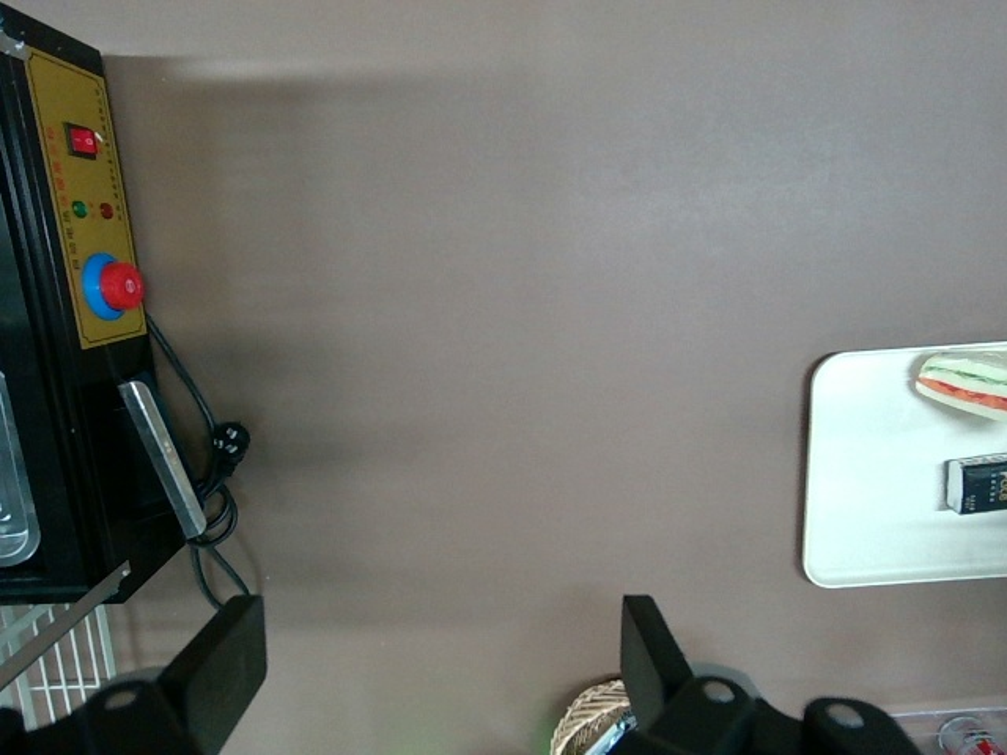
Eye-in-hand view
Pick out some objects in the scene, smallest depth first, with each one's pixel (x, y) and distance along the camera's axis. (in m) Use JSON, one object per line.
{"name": "sandwich", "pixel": [971, 383], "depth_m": 0.553}
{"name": "white tray", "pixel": [877, 513], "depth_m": 0.630}
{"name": "wicker basket", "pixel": [600, 714], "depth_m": 0.641}
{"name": "white wire rack", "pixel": [81, 662], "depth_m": 0.648}

